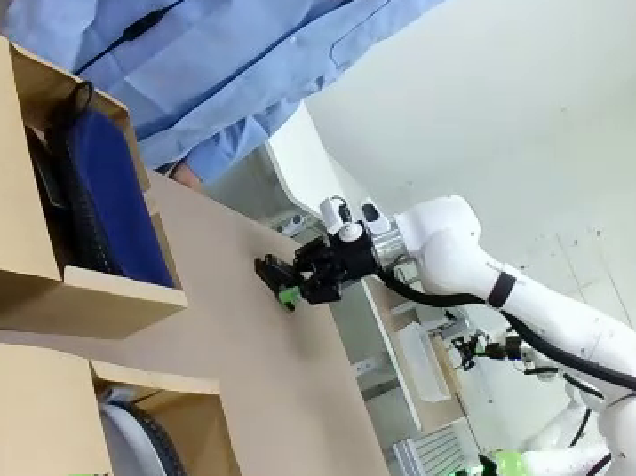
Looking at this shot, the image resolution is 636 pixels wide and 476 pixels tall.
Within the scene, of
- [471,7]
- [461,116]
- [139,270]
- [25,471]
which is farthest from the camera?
[461,116]

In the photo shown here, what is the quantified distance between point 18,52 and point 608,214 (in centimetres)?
354.4

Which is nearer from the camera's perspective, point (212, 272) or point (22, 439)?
point (22, 439)

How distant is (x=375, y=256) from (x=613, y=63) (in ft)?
9.927

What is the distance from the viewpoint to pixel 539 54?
3223 mm

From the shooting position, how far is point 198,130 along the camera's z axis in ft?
3.013

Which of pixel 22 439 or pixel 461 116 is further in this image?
pixel 461 116

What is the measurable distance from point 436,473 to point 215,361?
149.6 centimetres

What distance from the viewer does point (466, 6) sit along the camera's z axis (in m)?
2.837

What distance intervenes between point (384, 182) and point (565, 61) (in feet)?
4.196

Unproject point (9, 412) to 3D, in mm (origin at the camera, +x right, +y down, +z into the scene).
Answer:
(-182, 101, 341)

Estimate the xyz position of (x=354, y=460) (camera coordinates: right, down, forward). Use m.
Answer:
(0.066, 0.376, 1.048)

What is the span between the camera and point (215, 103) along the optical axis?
87.1cm

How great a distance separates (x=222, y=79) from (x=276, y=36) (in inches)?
3.69

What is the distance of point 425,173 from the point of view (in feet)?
12.619

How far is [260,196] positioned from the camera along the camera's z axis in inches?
74.98

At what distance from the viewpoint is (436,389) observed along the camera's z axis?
2220 mm

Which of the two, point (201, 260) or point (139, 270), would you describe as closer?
point (139, 270)

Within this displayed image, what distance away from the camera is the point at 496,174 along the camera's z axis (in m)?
3.814

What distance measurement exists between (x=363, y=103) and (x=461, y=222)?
2.282 meters

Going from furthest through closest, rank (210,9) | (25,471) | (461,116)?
(461,116), (210,9), (25,471)

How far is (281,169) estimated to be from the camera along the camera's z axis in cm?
158.9

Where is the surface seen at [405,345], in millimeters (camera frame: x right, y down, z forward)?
(297, 355, 2127)
